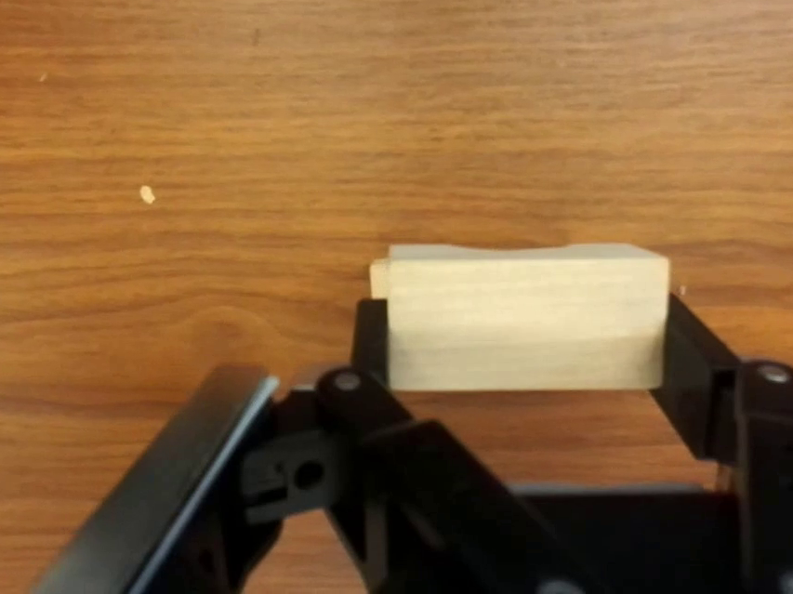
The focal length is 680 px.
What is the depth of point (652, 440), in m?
0.213
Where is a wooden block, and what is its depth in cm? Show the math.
Position in the image: (529, 323)
Endpoints: (387, 318), (667, 317)
Size in the image = √((667 - 387)² + (318 - 317)²) = 280 px
Physical size ≈ 6.2 cm
Distance from the camera = focal length · physical size / size in the image = 680 · 6.2 / 280 = 15.1 cm
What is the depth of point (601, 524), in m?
0.089
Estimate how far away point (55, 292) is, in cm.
21.9
